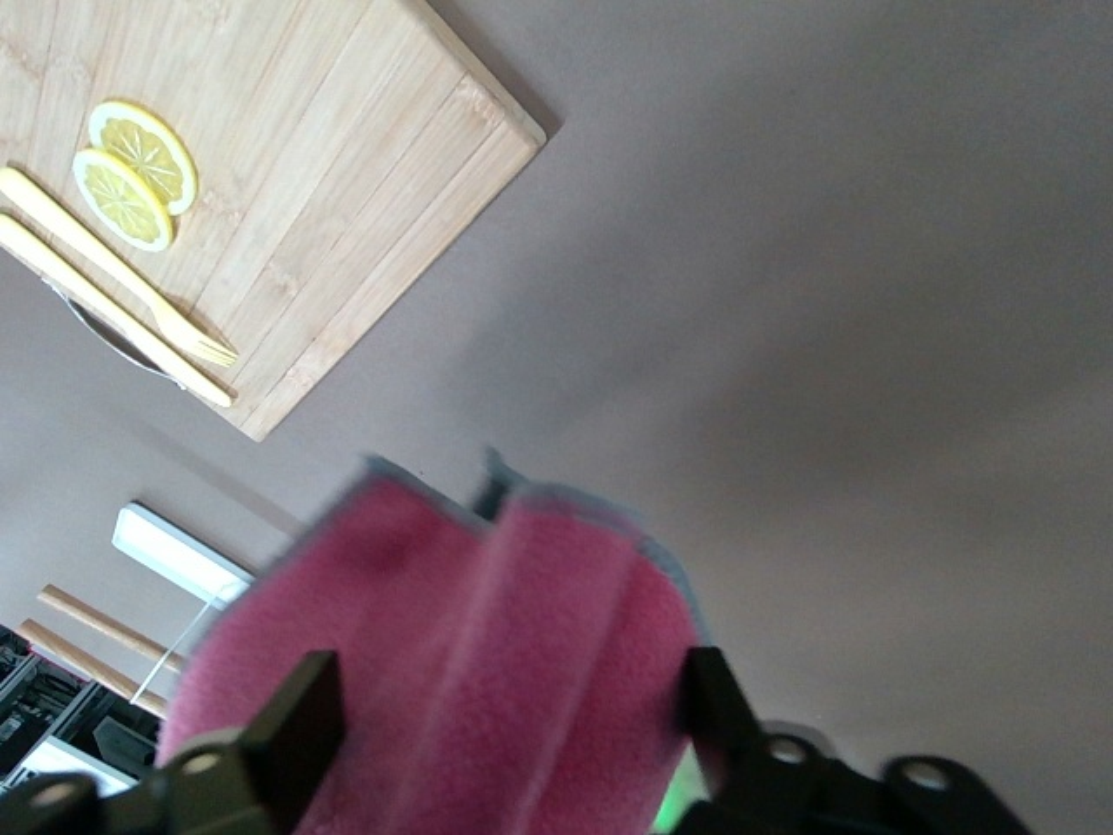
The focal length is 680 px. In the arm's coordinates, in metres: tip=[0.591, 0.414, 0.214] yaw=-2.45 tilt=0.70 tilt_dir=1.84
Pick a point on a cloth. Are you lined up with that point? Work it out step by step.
Cloth: at (512, 644)
Where the gripper would land if it went straight down: (679, 262)
Error right in the picture ≈ 0.004 m
Error up in the picture ≈ 0.029 m (as if seen from straight overhead; perspective puts the point's pixel below the landing spot)
Picture right, in the arm's axes = (cos(yaw), sin(yaw)) = (cos(-2.45), sin(-2.45)) = (-0.770, -0.638)
Picture up, in the arm's axes = (-sin(yaw), cos(yaw)) = (0.638, -0.770)
Move = error right × picture right + error up × picture up = 0.004 × (-0.770, -0.638) + 0.029 × (0.638, -0.770) = (0.015, -0.025) m
Target = tip + move = (0.591, 0.414) + (0.015, -0.025) = (0.606, 0.389) m
Distance to move = √(0.015² + (-0.025)²) = 0.029 m
Lined up (within 0.02 m)? 0.029 ≥ 0.02, so no
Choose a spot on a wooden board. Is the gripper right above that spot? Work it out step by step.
Wooden board: at (350, 134)
Where the gripper would land if it went straight down: (679, 262)
Error right in the picture ≈ -0.149 m
Error up in the picture ≈ 0.047 m
Picture right, in the arm's axes = (cos(yaw), sin(yaw)) = (cos(-2.45), sin(-2.45)) = (-0.770, -0.638)
Picture up, in the arm's axes = (-sin(yaw), cos(yaw)) = (0.638, -0.770)
Move = error right × picture right + error up × picture up = -0.149 × (-0.770, -0.638) + 0.047 × (0.638, -0.770) = (0.145, 0.059) m
Target = tip + move = (0.591, 0.414) + (0.145, 0.059) = (0.736, 0.473) m
Distance to move = √(0.145² + 0.059²) = 0.157 m
Lined up (within 0.02 m)? 0.157 ≥ 0.02, so no
